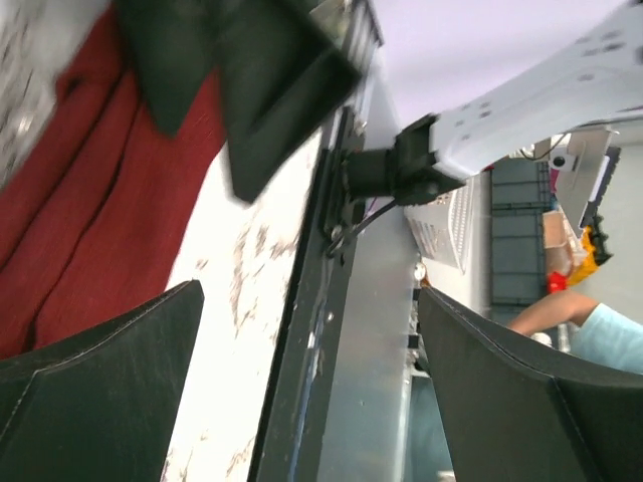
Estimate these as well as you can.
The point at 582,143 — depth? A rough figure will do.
84 cm
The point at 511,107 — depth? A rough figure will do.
34 cm
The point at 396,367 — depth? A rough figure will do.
76 cm
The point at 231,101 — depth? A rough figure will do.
15 cm
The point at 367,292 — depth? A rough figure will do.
61 cm
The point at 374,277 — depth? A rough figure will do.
64 cm
